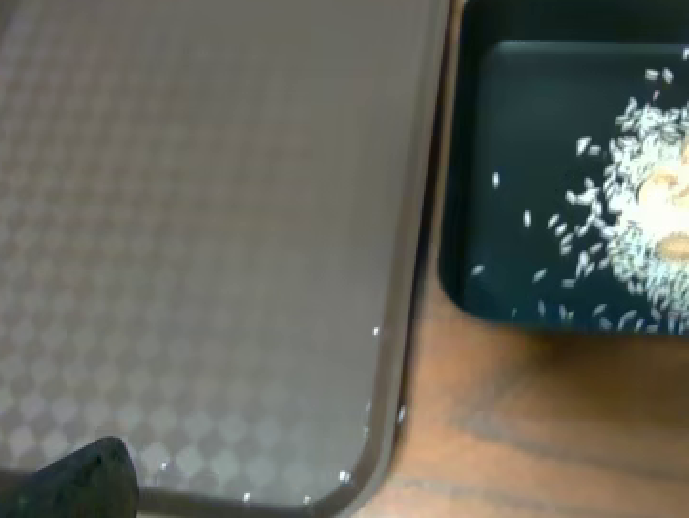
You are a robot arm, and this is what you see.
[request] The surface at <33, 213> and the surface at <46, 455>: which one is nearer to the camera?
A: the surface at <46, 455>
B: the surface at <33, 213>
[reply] A
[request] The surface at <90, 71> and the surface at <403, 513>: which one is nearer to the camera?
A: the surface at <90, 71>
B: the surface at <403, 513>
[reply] B
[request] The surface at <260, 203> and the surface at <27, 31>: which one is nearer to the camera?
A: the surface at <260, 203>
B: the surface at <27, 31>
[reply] A
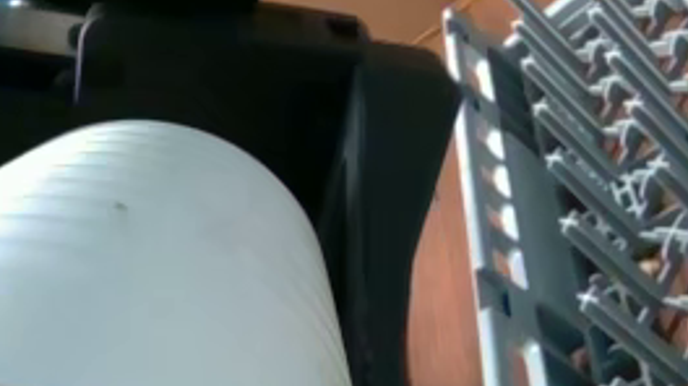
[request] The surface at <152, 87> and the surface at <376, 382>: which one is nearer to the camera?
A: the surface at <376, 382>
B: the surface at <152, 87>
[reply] A
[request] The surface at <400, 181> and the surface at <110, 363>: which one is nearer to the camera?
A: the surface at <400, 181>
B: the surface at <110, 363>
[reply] B
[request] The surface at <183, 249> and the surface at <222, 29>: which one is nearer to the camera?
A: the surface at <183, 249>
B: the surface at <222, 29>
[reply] A
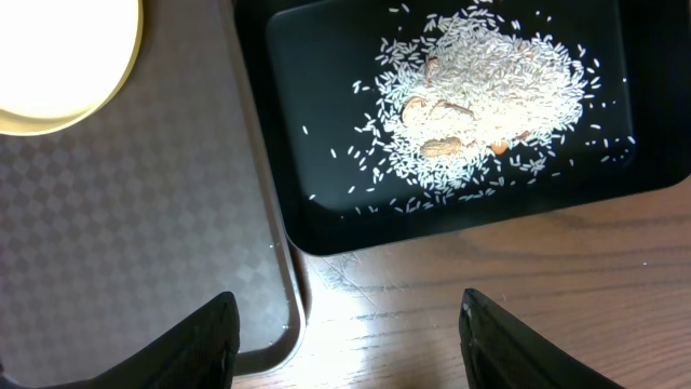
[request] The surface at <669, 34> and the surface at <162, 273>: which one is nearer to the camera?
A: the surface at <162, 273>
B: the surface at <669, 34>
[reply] B
